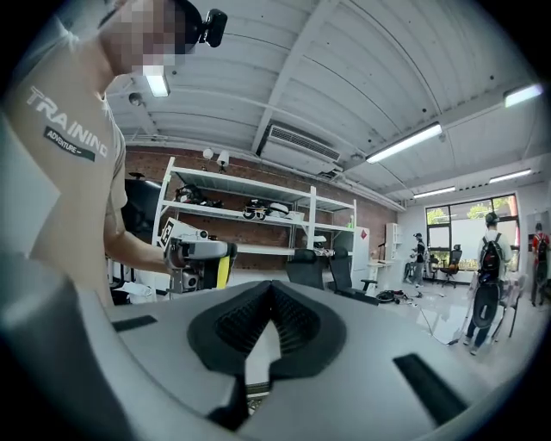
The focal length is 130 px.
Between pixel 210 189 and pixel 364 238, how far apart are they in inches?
117.80

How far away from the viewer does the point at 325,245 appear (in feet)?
8.589

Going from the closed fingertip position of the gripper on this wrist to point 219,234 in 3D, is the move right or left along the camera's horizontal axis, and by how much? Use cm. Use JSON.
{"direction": "left", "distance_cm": 88.3}

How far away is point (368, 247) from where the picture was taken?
2301 mm

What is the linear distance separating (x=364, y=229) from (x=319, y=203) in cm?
109.7

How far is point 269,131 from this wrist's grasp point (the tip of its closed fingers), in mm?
1981

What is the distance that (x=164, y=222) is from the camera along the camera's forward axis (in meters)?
1.711

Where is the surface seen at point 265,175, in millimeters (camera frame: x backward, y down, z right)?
(-2370, -790, -173)

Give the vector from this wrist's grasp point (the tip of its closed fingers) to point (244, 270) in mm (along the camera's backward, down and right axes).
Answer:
(-1882, 818, -478)

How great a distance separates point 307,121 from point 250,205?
131.9cm

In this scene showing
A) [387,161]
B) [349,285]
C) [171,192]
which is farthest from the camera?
[387,161]

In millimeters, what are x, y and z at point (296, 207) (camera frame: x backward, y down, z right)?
(-2416, -191, 410)

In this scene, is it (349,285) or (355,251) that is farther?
(355,251)

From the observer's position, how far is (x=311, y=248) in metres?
1.770

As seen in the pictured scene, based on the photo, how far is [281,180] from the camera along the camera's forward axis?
246.3 centimetres

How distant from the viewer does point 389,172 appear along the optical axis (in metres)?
2.398

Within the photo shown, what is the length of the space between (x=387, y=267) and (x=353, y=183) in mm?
2450

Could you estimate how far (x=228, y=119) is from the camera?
1717 mm

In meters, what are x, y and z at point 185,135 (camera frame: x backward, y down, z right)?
(-2.029, -1.626, -1.777)

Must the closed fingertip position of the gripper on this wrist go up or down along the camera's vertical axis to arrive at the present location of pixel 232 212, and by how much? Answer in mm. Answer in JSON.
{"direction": "up", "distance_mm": 111}

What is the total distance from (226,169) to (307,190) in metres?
1.648

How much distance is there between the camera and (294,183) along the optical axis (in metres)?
2.561

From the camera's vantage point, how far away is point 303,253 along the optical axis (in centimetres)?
163.8

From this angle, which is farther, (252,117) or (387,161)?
(387,161)

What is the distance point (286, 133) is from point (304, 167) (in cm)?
87.4

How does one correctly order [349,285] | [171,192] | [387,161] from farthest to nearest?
[387,161], [171,192], [349,285]

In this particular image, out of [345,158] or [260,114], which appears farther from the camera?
[345,158]
